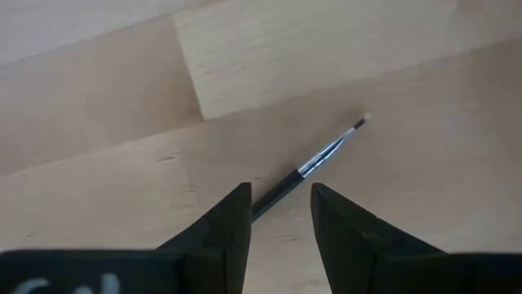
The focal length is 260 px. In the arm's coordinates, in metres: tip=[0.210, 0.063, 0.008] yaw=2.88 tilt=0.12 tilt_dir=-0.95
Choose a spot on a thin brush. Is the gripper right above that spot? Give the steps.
Thin brush: at (314, 163)
Going straight down, the gripper lands at: (285, 183)
Error right in the picture ≈ 0.012 m
Error up in the picture ≈ 0.007 m
Picture right, in the arm's axes = (cos(yaw), sin(yaw)) = (cos(2.88), sin(2.88)) = (-0.966, 0.259)
Picture up, in the arm's axes = (-sin(yaw), cos(yaw)) = (-0.259, -0.966)
Move = error right × picture right + error up × picture up = 0.012 × (-0.966, 0.259) + 0.007 × (-0.259, -0.966) = (-0.013, -0.004) m
Target = tip + move = (0.210, 0.063) + (-0.013, -0.004) = (0.197, 0.059) m
Distance to move = √((-0.013)² + (-0.004)²) = 0.014 m
Lined up (within 0.02 m)? 0.014 < 0.02, so yes
